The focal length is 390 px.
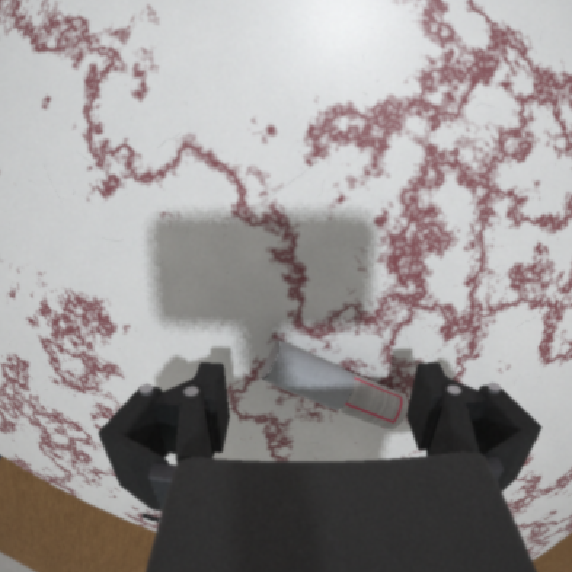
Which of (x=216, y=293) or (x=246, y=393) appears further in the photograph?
(x=246, y=393)

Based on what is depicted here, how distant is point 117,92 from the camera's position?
0.128 meters

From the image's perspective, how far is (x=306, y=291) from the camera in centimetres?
15.8

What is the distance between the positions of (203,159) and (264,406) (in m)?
0.118

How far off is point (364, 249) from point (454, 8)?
10.1 cm

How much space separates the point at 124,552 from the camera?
2.071 meters

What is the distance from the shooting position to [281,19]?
0.115 metres

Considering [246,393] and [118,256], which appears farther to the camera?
[246,393]

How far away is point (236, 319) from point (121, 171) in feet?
0.256

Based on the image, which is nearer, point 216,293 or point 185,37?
point 185,37

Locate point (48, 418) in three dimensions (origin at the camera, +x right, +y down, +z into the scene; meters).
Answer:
(-0.150, 0.083, 0.205)

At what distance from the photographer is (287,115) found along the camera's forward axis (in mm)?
130

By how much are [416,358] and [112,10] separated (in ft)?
0.641

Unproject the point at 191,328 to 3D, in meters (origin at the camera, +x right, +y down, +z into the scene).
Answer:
(-0.042, 0.019, 0.169)

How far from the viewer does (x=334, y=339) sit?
16.7 cm

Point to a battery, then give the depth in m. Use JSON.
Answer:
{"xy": [334, 386], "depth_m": 0.157}

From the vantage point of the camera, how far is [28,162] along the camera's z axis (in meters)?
0.140

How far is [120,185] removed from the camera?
14.3 cm
